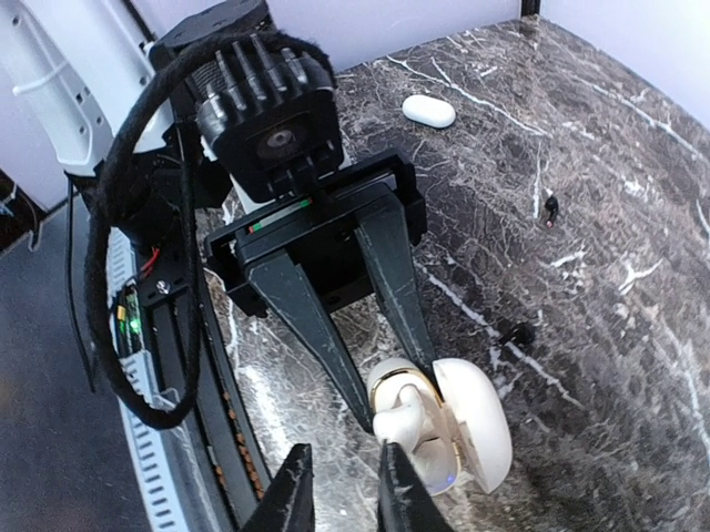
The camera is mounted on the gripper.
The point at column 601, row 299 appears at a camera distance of 28.5 cm.
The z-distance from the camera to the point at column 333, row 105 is 9.4 cm.
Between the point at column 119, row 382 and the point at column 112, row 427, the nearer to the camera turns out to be the point at column 119, row 382.
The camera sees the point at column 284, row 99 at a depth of 8.3 cm.
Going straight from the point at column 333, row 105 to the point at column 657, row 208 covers 41.1 cm.
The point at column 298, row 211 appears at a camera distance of 15.6 cm.
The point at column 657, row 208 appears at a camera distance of 31.6 cm.
